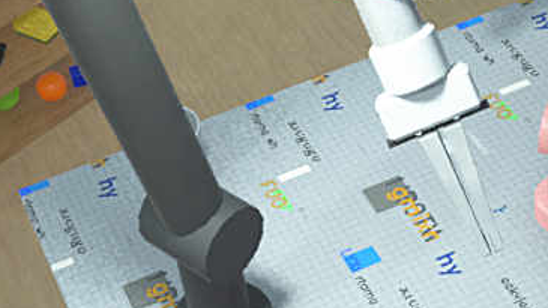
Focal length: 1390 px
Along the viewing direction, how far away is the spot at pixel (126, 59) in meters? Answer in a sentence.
The z-distance from the camera to the spot at pixel (126, 59) is 1.19 meters.
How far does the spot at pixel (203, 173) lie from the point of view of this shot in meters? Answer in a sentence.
From the viewpoint of this photo, the spot at pixel (203, 173) is 1.36 meters away.
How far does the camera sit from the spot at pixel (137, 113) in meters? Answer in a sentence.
Looking through the camera, the spot at pixel (137, 113) is about 1.24 meters away.
